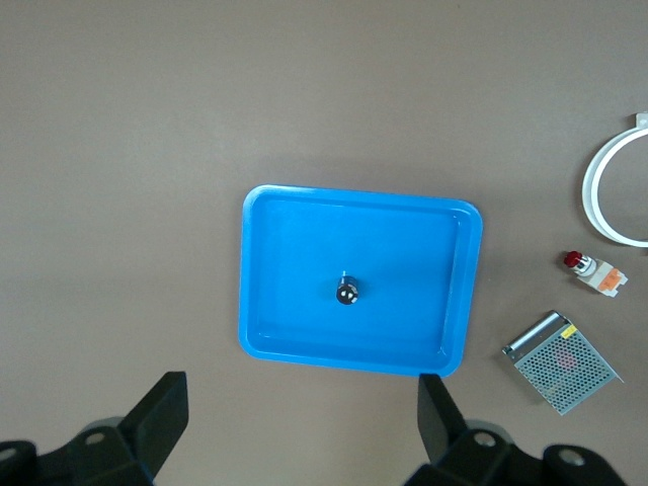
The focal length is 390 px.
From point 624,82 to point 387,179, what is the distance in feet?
1.099

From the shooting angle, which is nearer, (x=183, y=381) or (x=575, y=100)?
(x=183, y=381)

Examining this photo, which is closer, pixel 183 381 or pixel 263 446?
pixel 183 381

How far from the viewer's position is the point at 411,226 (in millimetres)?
571

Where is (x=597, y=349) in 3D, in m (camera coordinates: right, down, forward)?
(0.409, 0.155, 0.587)

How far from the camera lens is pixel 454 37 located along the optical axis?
0.522 metres

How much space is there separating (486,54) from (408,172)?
18.5cm

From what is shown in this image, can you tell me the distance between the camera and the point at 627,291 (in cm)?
56.8

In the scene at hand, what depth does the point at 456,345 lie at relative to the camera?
57.8cm

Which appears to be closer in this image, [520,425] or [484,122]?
[484,122]

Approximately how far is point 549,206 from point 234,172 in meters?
0.454

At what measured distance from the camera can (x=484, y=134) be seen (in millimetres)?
541

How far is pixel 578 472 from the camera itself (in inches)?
3.56

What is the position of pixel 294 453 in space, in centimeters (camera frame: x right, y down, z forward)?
(-5.5, 34.5, 65.4)

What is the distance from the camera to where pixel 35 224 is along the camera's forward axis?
2.001ft

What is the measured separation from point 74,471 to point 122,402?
66.7 cm

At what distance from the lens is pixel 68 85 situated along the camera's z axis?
56.7 centimetres

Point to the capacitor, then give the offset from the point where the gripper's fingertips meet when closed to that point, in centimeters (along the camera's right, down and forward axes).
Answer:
[347, 292], offset (3.9, 0.0, 38.4)
